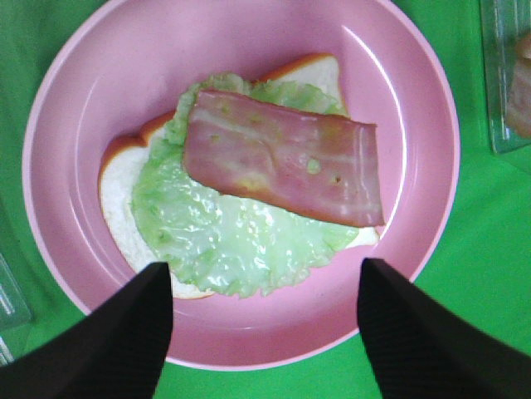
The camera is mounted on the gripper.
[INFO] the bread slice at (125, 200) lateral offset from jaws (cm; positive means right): -6.5
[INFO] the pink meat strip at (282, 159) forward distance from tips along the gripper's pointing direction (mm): 64
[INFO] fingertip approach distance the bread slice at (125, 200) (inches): 3.1
